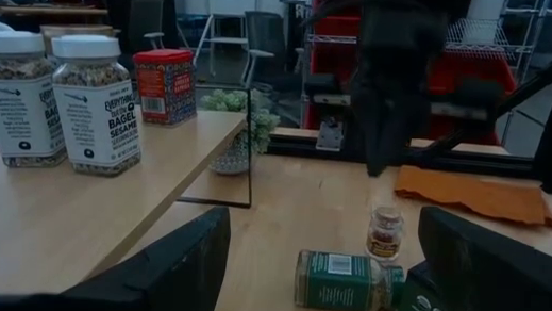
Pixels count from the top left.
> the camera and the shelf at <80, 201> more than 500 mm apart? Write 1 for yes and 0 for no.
0
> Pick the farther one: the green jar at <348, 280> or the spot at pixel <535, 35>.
the spot at pixel <535, 35>
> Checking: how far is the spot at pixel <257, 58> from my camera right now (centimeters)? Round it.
339 cm
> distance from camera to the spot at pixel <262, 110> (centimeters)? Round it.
60 cm
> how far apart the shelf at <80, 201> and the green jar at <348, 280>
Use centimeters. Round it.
24 cm
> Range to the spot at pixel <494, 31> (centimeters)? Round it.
205 cm
